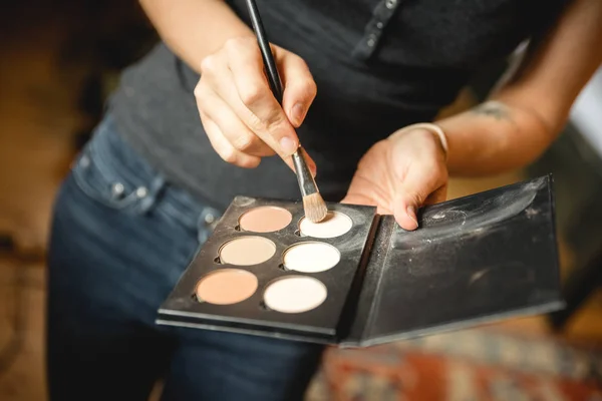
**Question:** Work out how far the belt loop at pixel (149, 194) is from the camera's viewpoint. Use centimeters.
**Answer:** 63.6

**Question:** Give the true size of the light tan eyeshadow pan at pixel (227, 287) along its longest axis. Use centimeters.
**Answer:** 3.6

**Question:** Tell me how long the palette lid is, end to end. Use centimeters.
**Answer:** 13.2

